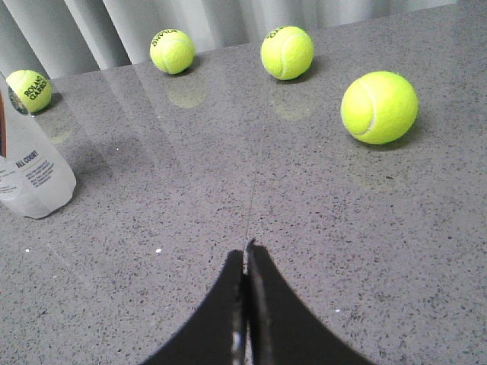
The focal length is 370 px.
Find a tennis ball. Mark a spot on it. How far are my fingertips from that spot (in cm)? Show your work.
Where the fingertips would meet: pixel (250, 276), depth ≈ 11.7 cm
Tennis ball: pixel (379, 103), depth ≈ 32.6 cm
Ahead = object depth - fingertip depth = 32.6 - 11.7 = 20.9 cm
Right of the fingertips ≈ 11.7 cm
Down from the fingertips ≈ -9.3 cm
Total distance = √(ahead² + right² + down²) = √(20.9² + 11.7² + (-9.3)²) = 25.7 cm
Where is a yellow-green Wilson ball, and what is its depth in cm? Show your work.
Location: (171, 47)
Edge pixels: (150, 51), (194, 51)
Span in pixels = 194 - 150 = 44 px
True span ≈ 6.7 cm
Distance = focal length · true span / span in pixels = 370 · 6.7 / 44 = 56.3 cm
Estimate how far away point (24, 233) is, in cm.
39.3
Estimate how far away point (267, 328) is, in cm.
7.2
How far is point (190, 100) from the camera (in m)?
0.523
